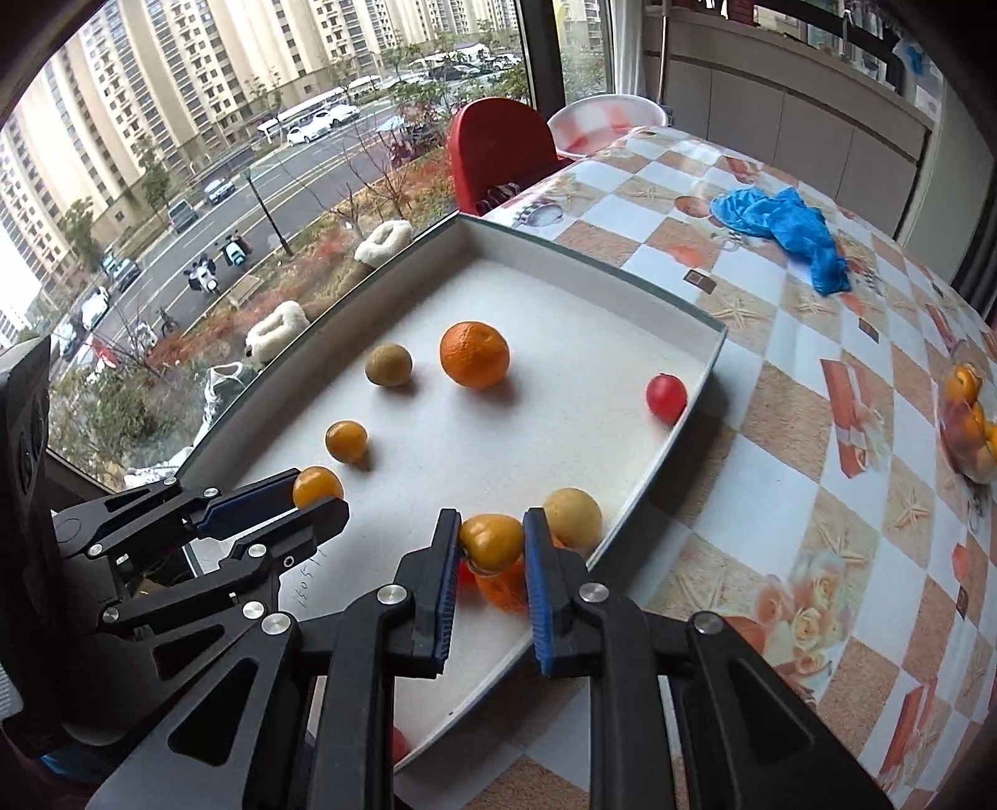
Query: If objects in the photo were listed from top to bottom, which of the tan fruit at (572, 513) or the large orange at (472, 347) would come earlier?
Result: the large orange
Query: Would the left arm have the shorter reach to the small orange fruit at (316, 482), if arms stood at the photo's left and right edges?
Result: yes
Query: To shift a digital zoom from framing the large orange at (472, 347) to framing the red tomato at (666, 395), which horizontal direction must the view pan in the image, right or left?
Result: right
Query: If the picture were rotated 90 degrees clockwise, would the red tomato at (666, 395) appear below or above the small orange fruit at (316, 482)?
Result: below
